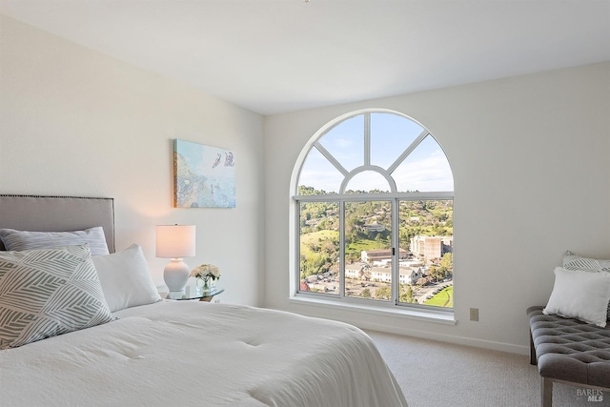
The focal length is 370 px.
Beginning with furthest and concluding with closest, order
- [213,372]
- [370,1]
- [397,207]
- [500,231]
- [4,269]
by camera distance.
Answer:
[397,207]
[500,231]
[370,1]
[4,269]
[213,372]

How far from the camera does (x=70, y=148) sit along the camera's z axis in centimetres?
264

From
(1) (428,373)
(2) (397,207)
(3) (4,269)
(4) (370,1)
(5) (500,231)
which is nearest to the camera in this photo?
(3) (4,269)

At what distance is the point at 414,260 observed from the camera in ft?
13.1

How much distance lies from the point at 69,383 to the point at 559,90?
3884 mm

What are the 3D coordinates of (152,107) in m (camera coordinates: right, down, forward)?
(-1.34, -0.85, 3.25)

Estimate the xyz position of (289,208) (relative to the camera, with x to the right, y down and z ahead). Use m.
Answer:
(-0.19, 0.06, 4.52)

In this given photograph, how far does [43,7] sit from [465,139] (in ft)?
11.3

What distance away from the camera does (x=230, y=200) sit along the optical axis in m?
4.05

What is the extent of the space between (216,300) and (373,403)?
221 centimetres

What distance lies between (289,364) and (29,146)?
7.44 feet

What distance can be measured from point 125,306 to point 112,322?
409 millimetres

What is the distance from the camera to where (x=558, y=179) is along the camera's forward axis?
3.18 m

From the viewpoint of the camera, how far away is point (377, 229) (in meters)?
4.20

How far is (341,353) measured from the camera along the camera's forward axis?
155 centimetres

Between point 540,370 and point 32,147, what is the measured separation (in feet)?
11.0

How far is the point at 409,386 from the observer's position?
2.64m

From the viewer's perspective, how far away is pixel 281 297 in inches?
179

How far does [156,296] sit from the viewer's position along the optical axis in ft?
7.79

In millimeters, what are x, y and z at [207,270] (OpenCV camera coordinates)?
(-831, 568, 3131)

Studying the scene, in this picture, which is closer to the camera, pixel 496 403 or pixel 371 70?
pixel 496 403

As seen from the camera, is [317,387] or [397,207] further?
[397,207]

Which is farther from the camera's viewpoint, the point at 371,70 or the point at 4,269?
the point at 371,70
